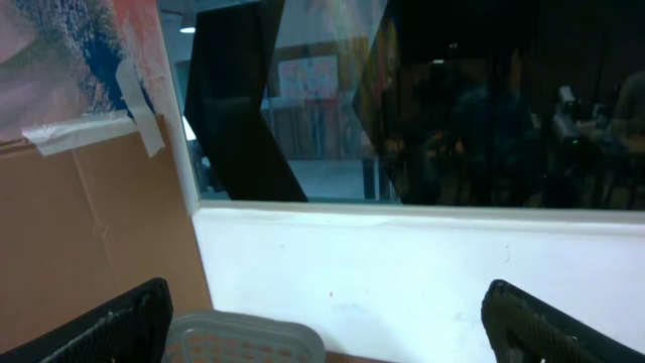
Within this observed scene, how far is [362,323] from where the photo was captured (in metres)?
0.757

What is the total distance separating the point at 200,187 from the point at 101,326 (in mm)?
809

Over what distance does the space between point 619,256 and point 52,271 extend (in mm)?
934

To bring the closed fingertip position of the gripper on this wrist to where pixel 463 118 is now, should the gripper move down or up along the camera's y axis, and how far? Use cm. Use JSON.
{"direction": "up", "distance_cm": 14.9}

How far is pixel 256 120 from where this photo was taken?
28.85 inches

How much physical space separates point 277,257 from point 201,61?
483 mm

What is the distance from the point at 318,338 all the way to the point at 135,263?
42.2 centimetres

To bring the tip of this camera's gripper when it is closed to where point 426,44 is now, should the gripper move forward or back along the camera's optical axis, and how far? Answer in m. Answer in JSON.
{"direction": "forward", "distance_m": 0.481}

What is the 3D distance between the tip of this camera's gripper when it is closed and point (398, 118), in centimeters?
57.4

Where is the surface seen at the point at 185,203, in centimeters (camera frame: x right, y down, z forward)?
(-33.9, 5.2, 79.9)

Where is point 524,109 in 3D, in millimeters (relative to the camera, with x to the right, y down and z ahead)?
(343, -124, 557)

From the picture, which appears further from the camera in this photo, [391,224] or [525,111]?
[391,224]

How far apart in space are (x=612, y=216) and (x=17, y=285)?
95.3cm

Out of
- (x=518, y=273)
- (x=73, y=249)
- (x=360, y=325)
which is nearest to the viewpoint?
(x=73, y=249)

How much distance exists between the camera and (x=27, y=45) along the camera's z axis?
49.1 cm

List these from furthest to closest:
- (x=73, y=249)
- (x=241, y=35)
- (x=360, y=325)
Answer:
(x=360, y=325) > (x=241, y=35) > (x=73, y=249)

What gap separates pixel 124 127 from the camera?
0.640 m

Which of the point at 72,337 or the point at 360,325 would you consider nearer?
the point at 72,337

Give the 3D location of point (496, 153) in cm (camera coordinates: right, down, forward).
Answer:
(31.2, -5.1, 59.2)

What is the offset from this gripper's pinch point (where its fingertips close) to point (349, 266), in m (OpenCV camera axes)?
(0.055, 0.153, 0.628)

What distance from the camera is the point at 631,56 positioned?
494 millimetres

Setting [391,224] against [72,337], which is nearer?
[72,337]

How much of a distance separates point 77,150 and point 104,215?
12.5cm

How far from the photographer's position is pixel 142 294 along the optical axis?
85 mm

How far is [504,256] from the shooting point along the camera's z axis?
1.989 ft

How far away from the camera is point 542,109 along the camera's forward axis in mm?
549

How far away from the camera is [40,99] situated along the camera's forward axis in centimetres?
50.7
